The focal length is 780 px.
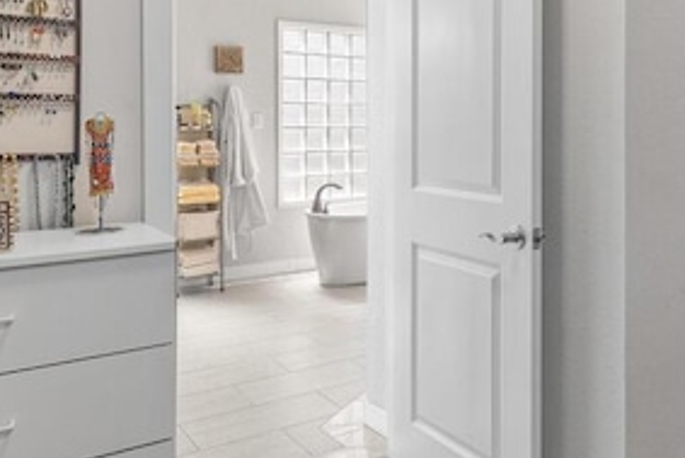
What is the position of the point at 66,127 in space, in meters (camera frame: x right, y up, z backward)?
(-0.73, 0.29, -2.29)

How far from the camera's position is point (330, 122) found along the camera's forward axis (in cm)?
704

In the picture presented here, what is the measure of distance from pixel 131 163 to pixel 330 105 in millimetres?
4787

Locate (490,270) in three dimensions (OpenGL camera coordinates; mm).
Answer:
(440, -121, -2270)

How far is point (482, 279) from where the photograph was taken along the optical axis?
2.31m

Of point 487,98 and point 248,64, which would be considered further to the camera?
point 248,64

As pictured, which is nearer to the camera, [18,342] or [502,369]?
[18,342]

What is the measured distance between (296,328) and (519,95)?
10.5 feet

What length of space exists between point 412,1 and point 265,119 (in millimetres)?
4107

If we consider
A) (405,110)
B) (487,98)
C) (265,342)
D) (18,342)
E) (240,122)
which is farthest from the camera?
(240,122)

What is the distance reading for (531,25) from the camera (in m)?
2.01

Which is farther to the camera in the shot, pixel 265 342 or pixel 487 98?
pixel 265 342

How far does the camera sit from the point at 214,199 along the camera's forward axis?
238 inches

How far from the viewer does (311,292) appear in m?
6.07

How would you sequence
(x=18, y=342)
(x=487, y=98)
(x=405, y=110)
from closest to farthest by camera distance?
(x=18, y=342)
(x=487, y=98)
(x=405, y=110)

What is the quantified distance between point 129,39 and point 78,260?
73 centimetres

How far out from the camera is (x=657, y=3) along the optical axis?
6.49 feet

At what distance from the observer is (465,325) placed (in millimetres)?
2408

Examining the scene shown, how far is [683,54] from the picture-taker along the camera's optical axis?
205 centimetres

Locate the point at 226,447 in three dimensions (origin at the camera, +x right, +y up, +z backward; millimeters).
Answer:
(-428, -851, -3309)

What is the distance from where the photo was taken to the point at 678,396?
2140 mm

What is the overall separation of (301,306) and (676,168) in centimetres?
380

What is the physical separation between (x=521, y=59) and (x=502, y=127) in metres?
0.21
